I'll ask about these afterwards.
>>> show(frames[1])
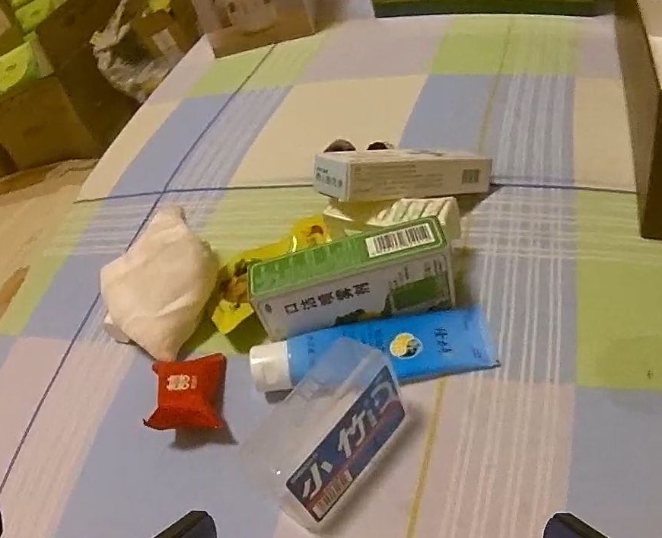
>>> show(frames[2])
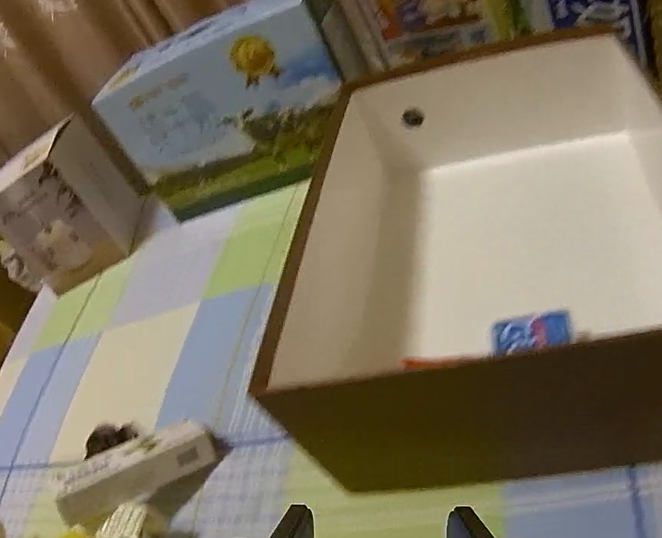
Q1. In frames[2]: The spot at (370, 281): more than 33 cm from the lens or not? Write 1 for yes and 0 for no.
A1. 1

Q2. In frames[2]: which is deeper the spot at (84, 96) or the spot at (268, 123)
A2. the spot at (84, 96)

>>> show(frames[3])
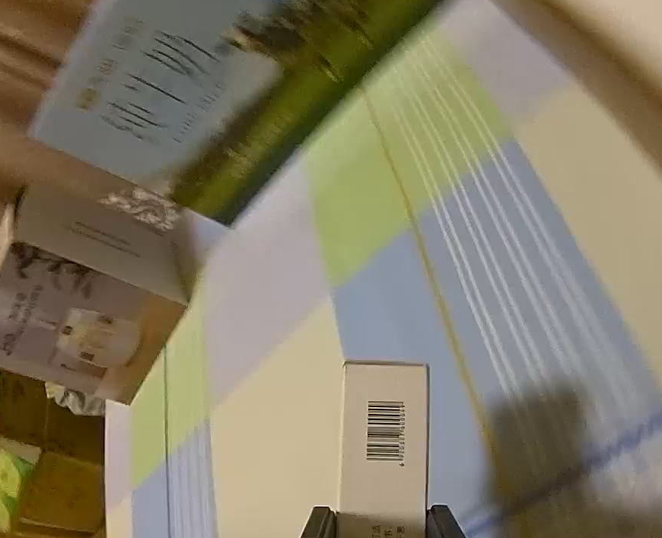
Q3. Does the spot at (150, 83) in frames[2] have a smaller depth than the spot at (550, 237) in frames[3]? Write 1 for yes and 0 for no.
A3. 0

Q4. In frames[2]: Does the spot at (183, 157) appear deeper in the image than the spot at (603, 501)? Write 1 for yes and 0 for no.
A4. 1

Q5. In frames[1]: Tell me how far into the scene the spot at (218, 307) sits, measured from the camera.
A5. 37.9 cm

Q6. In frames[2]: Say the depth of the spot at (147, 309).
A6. 60.9 cm

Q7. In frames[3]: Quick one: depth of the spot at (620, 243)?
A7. 21.8 cm

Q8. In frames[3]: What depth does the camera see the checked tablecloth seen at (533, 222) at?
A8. 25.9 cm

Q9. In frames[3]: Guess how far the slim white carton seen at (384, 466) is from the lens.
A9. 12.7 cm

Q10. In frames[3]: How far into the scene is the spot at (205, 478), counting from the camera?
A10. 39.3 cm

